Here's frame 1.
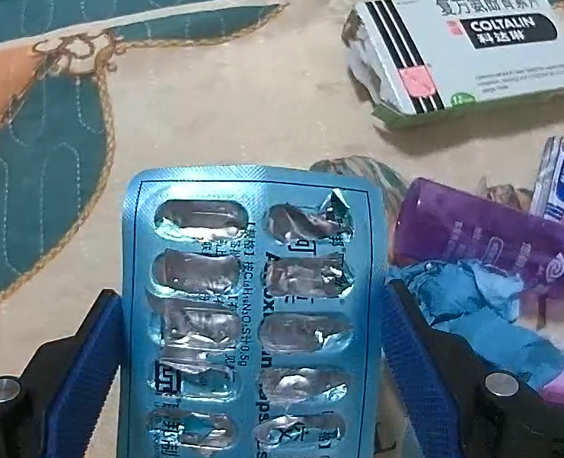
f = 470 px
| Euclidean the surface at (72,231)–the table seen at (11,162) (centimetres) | 5 |
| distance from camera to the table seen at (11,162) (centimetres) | 20 |
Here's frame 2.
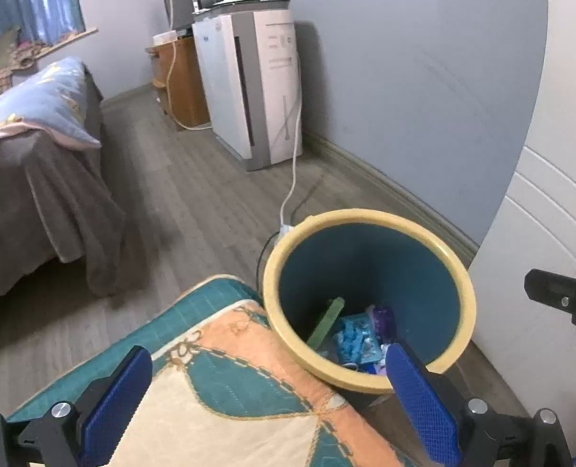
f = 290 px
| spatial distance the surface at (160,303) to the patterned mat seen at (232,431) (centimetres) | 46 |
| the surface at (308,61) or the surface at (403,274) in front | surface at (403,274) |
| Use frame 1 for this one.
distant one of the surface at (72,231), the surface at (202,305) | surface at (72,231) |
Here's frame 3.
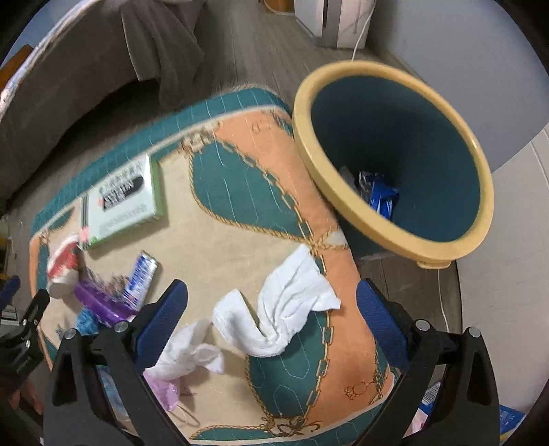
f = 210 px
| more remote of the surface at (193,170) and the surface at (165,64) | surface at (165,64) |
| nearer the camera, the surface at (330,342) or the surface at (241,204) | surface at (330,342) |
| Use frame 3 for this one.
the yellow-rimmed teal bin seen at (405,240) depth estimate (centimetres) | 13 |
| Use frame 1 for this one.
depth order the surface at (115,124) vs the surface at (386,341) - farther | surface at (115,124) |
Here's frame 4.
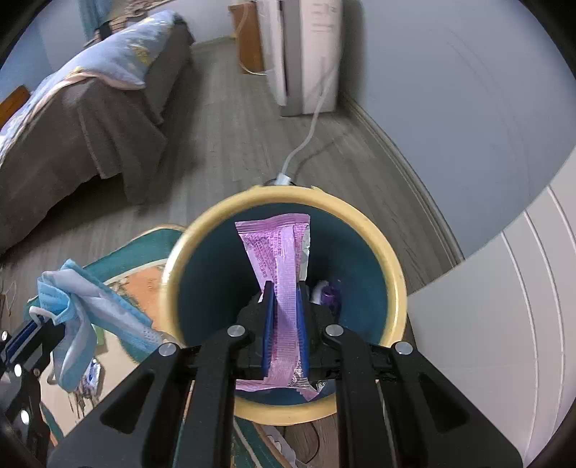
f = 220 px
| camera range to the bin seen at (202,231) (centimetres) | 24 |
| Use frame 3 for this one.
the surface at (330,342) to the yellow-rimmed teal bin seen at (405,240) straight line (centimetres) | 9 |
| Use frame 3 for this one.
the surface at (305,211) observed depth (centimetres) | 17 |
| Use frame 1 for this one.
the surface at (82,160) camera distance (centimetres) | 20 |
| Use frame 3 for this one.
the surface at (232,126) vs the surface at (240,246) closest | surface at (240,246) |
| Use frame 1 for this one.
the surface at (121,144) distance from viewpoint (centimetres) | 20 |
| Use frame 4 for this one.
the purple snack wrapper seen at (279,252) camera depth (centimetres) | 12 |
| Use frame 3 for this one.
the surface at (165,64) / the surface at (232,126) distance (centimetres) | 49 |
